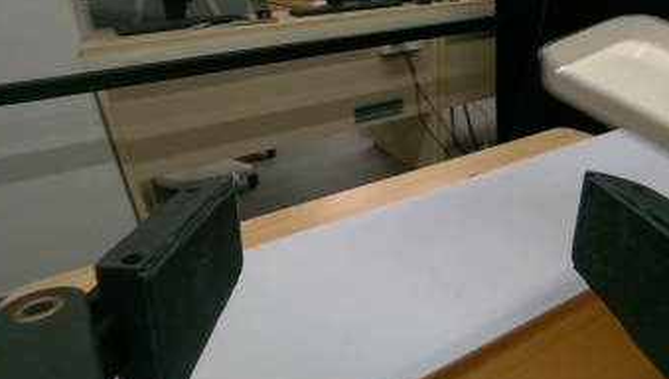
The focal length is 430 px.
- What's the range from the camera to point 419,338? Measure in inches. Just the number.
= 12.3
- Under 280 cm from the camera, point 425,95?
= yes
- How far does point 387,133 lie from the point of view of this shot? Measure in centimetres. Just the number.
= 209.6
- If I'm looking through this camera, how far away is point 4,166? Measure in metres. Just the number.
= 1.175
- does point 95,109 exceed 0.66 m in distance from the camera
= yes
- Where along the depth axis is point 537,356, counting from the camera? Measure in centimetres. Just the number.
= 28.2
